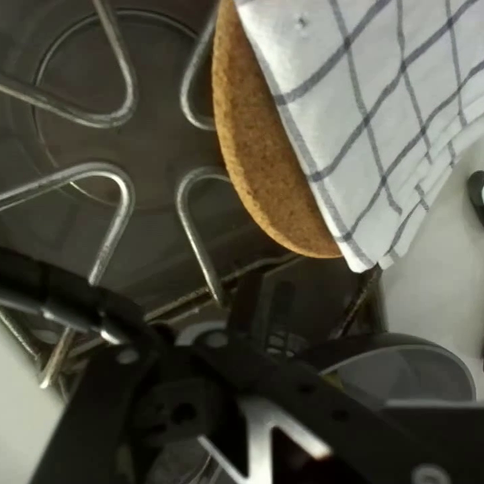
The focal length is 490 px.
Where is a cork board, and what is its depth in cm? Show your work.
Location: (269, 181)
Opposite edges: (213, 47), (302, 255)
Size in the image = sqrt((302 - 213)^2 + (255 - 47)^2) = 226 px
Real size ≈ 10.4 cm
Depth = focal length * real size / size in the image = 490 * 10.4 / 226 = 22.5 cm
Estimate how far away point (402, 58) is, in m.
0.231
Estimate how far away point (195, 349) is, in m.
0.113
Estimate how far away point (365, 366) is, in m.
0.334
